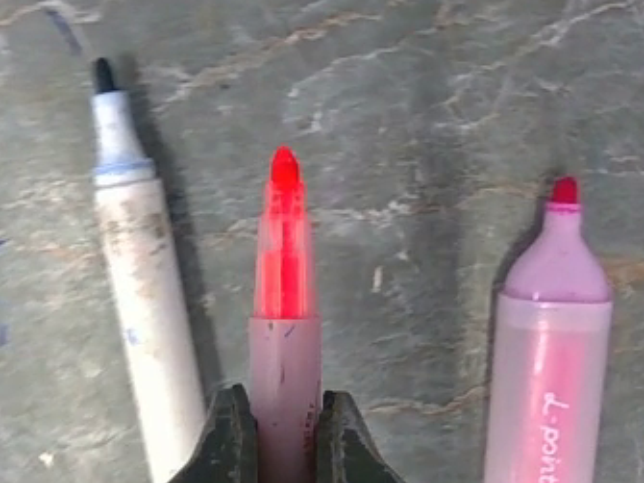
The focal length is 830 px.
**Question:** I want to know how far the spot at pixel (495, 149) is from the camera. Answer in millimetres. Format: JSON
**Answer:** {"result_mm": 182}

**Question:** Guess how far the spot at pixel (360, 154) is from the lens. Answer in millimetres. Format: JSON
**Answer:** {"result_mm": 184}

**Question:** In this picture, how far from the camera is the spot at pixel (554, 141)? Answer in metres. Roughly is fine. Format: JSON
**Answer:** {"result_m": 0.18}

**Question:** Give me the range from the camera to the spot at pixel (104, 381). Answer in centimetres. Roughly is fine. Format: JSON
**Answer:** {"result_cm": 20}

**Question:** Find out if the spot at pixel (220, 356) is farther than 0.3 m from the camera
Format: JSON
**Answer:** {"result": false}

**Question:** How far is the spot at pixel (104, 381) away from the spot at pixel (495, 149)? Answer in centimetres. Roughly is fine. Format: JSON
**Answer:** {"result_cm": 10}

